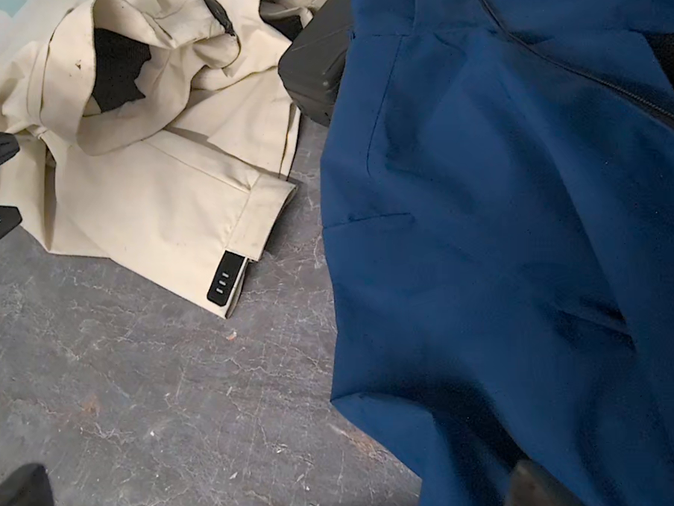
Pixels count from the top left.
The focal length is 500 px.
From where this photo was taken, how far away is point column 588, row 494? Answer: 198mm
Looking at this photo, what's the depth of point column 142, row 110? Answer: 524mm
what is distance of point column 368, row 69 to the camera Answer: 296mm
Is the camera closer to point column 98, row 133 than to point column 97, row 449? Answer: Nope
From the camera, how far is point column 534, row 119? Answer: 219mm
Estimate, in the real 3D scene, the distance from point column 588, row 494 to point column 98, row 133. Answer: 475mm
Find the real distance, not the image one, between point column 452, row 262 and point column 368, row 69. Answer: 117mm
